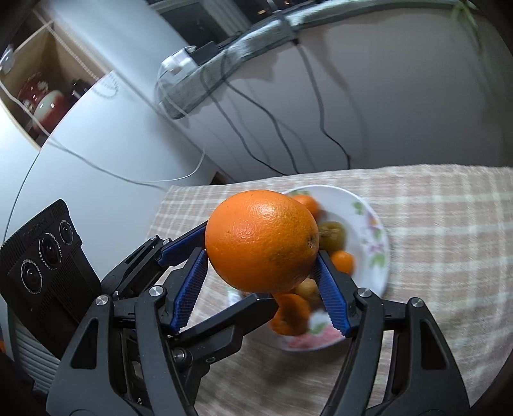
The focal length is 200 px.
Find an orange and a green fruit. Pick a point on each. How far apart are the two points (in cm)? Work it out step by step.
Orange: at (260, 236), depth ≈ 9.3 cm
Green fruit: at (332, 233), depth ≈ 18.1 cm
Difference in the image plane ≈ 7.2 cm
Depth difference = 18.1 - 9.3 = 8.8 cm
Total distance = √(difference in the image plane² + depth difference²) = √(7.2² + 8.8²) = 11.4 cm
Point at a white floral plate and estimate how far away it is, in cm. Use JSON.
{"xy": [365, 236], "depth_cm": 16.5}
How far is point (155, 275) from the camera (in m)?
0.135
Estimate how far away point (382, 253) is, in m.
0.141
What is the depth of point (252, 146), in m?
0.540
